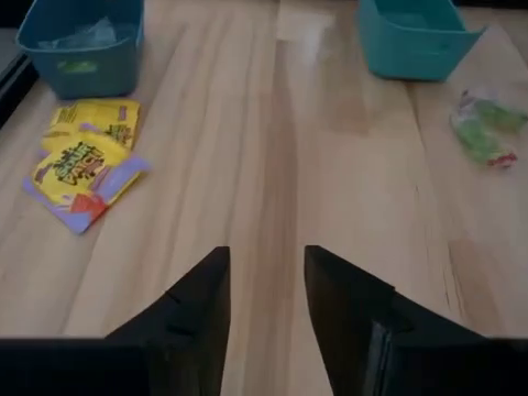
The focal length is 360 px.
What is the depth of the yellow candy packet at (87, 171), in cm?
29.1
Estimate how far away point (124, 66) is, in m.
0.33
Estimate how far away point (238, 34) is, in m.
0.42
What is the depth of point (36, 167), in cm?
29.4
